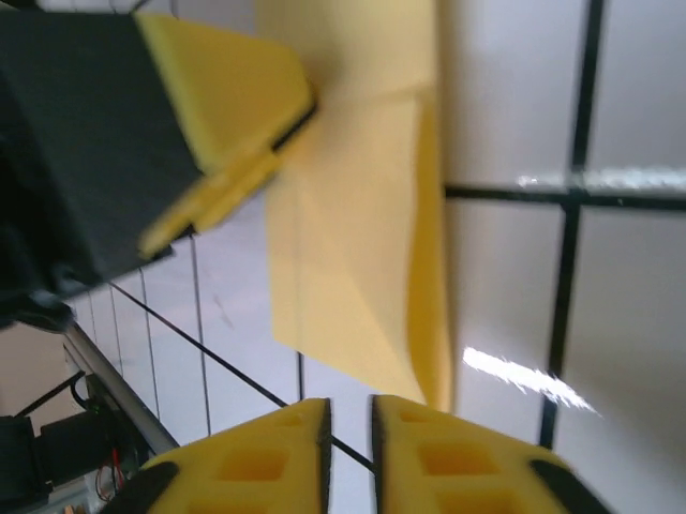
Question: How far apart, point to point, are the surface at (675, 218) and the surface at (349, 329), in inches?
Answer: approximately 3.9 in

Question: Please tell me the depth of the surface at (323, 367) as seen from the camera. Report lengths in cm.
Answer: approximately 16.7 cm

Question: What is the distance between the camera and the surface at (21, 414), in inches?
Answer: approximately 16.3 in

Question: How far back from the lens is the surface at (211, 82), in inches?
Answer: approximately 3.6 in

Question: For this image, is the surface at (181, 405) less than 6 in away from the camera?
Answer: no

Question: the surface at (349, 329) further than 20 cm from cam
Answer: no

